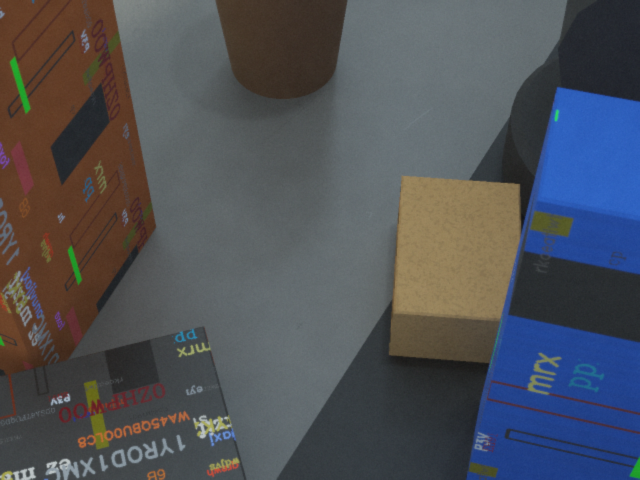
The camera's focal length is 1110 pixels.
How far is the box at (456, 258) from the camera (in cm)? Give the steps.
Real span ≈ 7.3 cm
Edge pixels: (449, 359), (462, 180)
Span in the image = √((462 - 449)² + (359 - 180)²) = 179 px
Distance from the camera = focal length · real span / span in the image = 1110 · 7.3 / 179 = 45.3 cm
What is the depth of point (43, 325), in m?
0.409
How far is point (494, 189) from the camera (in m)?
0.450
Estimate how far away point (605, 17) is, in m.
0.375
